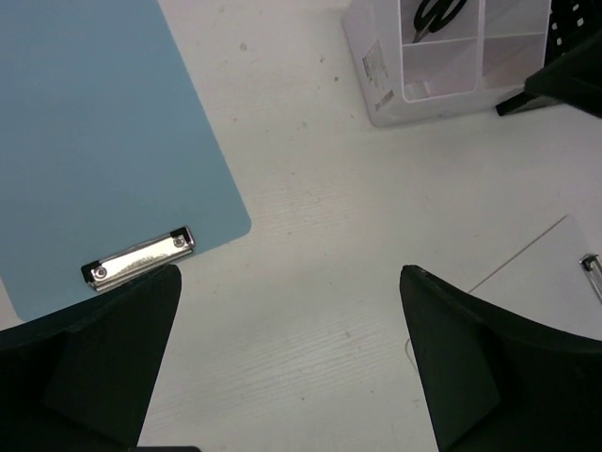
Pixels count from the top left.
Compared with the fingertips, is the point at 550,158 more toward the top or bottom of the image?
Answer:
top
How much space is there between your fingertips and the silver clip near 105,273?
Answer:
25.1 centimeters
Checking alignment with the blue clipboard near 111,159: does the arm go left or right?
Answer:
left
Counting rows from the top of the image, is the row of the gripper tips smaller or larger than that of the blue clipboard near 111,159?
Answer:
larger
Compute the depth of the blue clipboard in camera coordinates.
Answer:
34.5 centimeters
